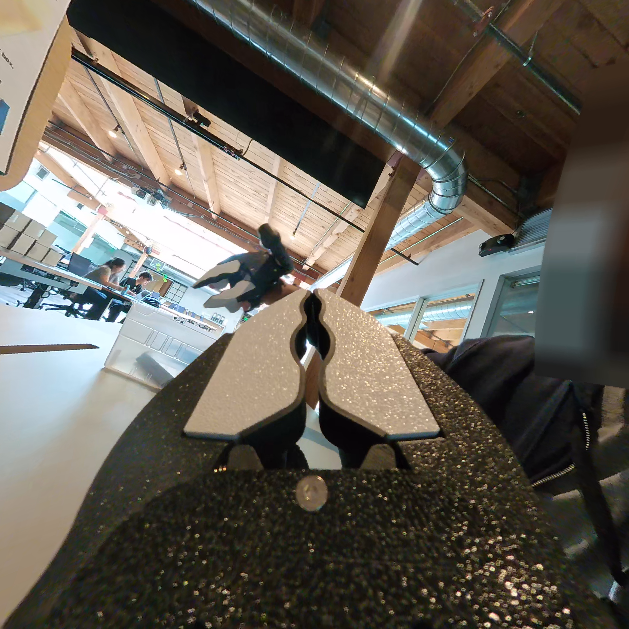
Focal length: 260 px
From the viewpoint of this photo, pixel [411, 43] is 2.0m away.
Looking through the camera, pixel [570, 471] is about 0.3m away.
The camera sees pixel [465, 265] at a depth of 3.0m.
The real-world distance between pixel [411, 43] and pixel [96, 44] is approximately 3.7m.
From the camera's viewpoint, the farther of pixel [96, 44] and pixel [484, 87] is pixel [96, 44].
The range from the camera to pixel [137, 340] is 0.4m.
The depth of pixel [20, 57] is 0.3m.
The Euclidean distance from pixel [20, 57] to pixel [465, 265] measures 3.4m.
